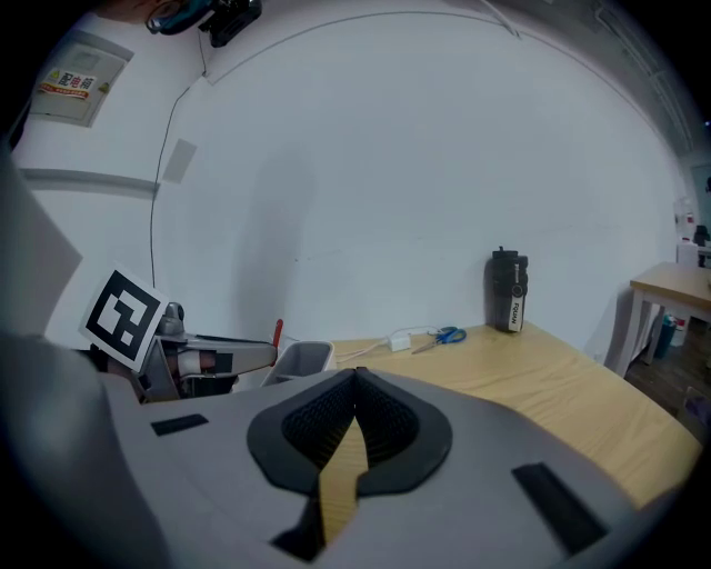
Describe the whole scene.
A wide-angle camera looks past a grey gripper with black fingers towards a light wooden table against a plain pale wall. A few everyday items sit along the back of the table, and a device carrying a black-and-white square marker is on the left. Another table and some clutter can be seen in the room on the right.
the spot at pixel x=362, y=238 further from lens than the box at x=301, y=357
Yes.
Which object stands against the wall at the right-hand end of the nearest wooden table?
It is a black bottle with a pale label and lettering on its side.
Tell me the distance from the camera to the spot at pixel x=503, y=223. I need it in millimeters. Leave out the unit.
339
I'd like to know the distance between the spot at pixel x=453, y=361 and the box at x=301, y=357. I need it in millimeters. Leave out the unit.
288
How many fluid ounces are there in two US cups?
Two US cups hold 16 US fluid ounces.
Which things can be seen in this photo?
In view are a gripper with black fingers, a wooden table, a dark bottle, blue-handled scissors, a white plug or adapter with a cable, a grey bin, a black-and-white square marker, a wall-mounted electrical box and another table in the background.
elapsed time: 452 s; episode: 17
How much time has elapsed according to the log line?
452 s
